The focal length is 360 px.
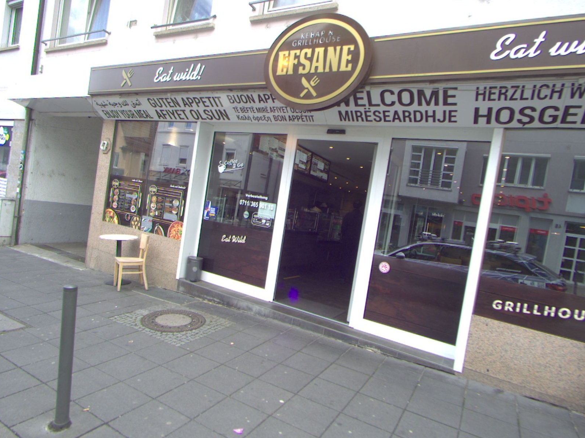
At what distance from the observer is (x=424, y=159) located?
21.5 feet

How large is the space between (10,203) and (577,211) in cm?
1473

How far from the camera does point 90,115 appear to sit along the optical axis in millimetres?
7528

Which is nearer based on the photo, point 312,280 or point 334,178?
point 312,280

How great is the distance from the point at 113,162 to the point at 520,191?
8.75 metres

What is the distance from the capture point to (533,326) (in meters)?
3.48

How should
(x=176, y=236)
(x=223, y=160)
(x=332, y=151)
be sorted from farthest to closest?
(x=332, y=151), (x=223, y=160), (x=176, y=236)

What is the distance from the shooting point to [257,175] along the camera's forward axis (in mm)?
28704

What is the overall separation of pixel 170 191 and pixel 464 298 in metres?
4.48

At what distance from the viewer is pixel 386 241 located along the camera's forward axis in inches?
222

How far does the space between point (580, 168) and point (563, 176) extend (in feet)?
2.59

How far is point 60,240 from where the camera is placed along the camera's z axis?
8.96 meters

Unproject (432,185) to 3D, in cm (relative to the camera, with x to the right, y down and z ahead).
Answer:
(373, -86, 986)

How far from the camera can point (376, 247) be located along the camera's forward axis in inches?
178

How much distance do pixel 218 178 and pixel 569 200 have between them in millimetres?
8100

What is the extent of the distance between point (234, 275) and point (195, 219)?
1.12 m

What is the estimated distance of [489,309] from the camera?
3.67 metres

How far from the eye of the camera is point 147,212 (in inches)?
243

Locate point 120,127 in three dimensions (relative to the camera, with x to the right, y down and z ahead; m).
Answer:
(-3.20, -1.63, 6.61)

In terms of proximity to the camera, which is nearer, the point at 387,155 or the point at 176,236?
the point at 387,155

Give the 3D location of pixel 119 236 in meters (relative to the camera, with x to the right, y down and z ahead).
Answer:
(-3.00, 0.29, 6.10)

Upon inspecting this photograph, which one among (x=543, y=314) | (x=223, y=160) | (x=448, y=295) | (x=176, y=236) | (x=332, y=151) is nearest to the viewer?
(x=543, y=314)
